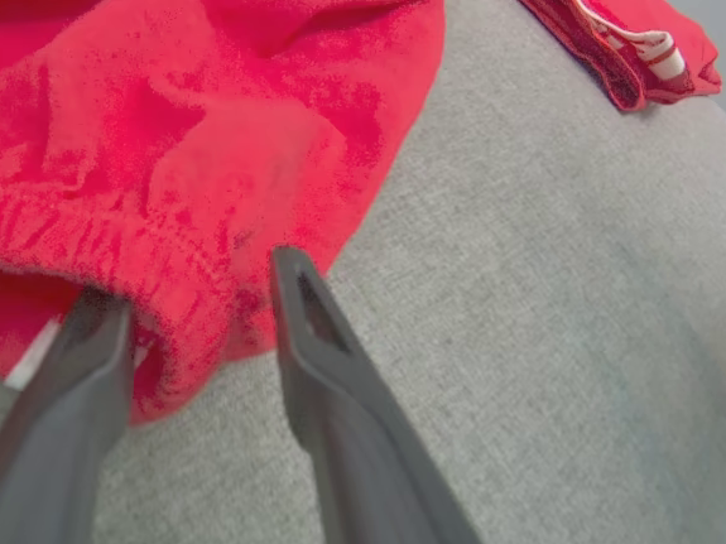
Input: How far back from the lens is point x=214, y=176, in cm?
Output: Depth: 12.3 cm.
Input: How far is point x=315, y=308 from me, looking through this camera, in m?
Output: Point x=315, y=308 sits about 0.097 m away.
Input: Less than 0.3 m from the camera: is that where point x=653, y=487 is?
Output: yep
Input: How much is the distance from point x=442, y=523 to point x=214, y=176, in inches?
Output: approx 3.2 in
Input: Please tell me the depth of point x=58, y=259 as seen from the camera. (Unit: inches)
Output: I'd say 3.5 in.
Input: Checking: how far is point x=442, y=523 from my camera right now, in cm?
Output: 6.9 cm from the camera.
